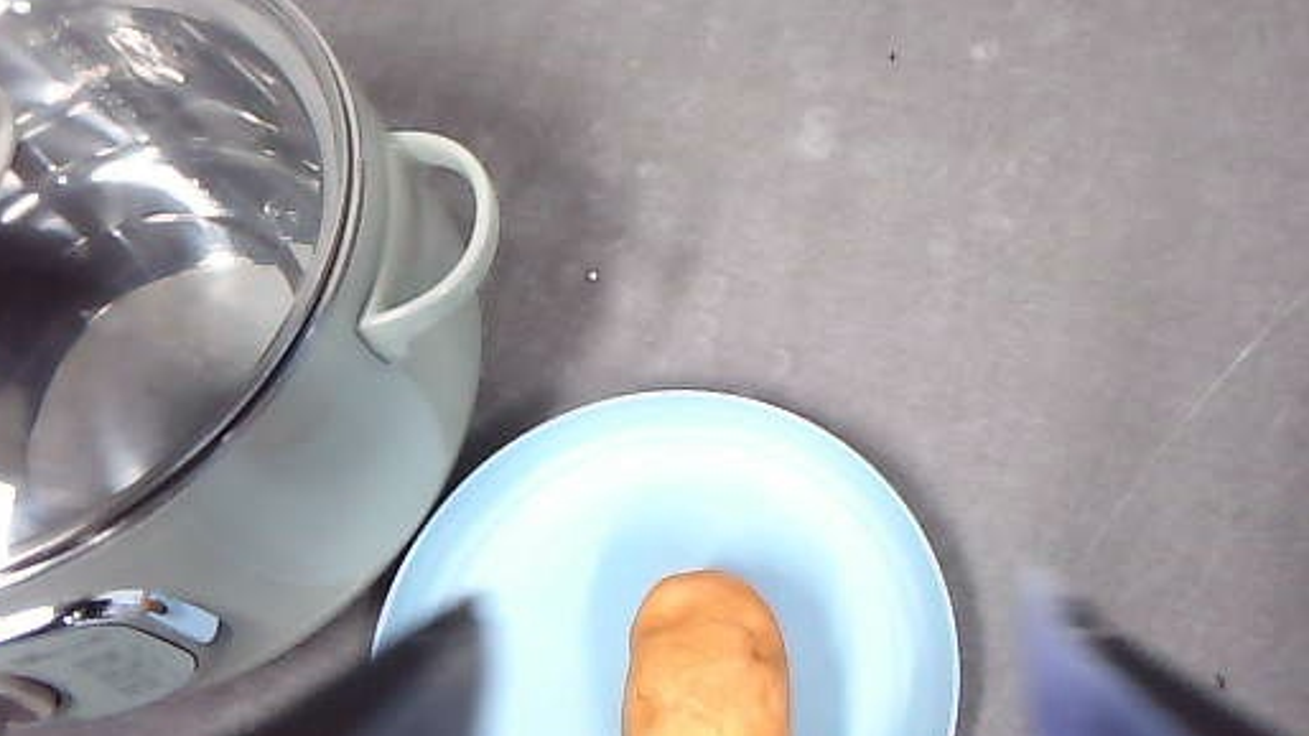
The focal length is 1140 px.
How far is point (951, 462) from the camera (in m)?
0.44
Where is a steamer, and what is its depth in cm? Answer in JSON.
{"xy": [314, 482], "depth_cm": 34.3}
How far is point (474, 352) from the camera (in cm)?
41.4
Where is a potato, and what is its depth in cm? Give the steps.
Position in the image: (711, 716)
Endpoints: (622, 723), (790, 723)
Apparent size = 790 − 622 = 168 px
Actual size ≈ 5.2 cm
Depth = focal length × actual size ÷ apparent size = 1140 × 5.2 ÷ 168 = 35.3 cm
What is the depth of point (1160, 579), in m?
0.41
